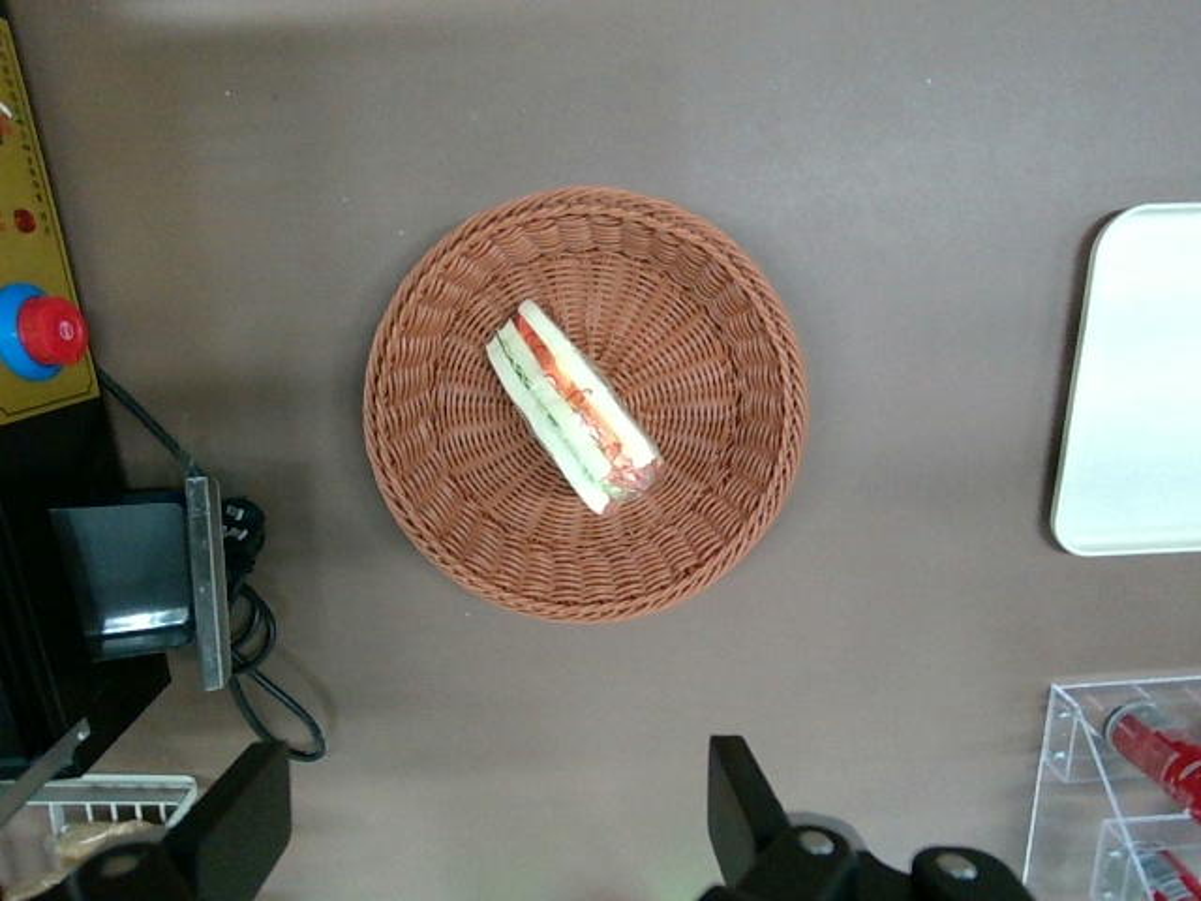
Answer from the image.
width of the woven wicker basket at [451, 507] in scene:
11 inches
